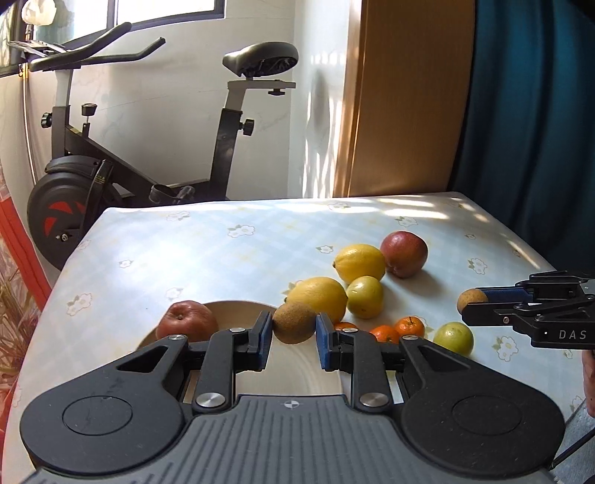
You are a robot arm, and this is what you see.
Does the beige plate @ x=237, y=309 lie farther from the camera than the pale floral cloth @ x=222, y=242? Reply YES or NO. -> NO.
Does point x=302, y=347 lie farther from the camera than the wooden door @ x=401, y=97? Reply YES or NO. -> NO.
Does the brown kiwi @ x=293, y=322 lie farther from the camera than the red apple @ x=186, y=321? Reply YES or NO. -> NO.
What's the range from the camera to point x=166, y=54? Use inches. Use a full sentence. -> From the lens, point x=166, y=54 is about 30.4in away.
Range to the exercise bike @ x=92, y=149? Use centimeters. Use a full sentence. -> The depth of the exercise bike @ x=92, y=149 is 67.4cm.
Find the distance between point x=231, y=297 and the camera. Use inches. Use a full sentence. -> Along the camera's viewing axis, point x=231, y=297 is 13.2in out.
